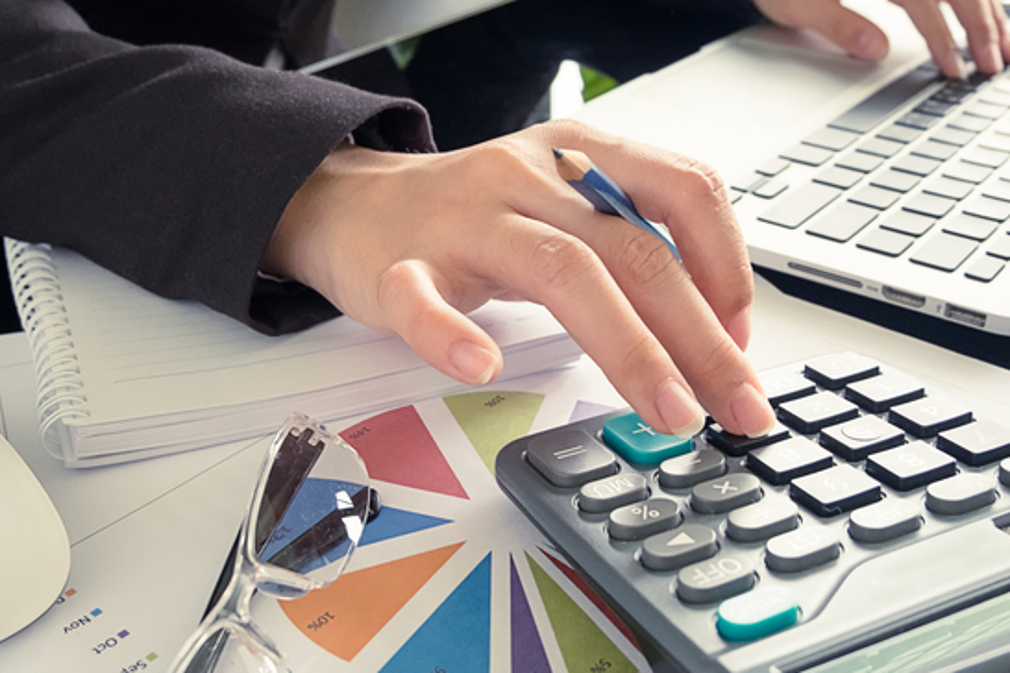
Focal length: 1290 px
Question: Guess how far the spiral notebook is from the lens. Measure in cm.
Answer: 36.4 cm

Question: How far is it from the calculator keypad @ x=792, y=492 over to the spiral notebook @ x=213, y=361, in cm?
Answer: 16.7 cm

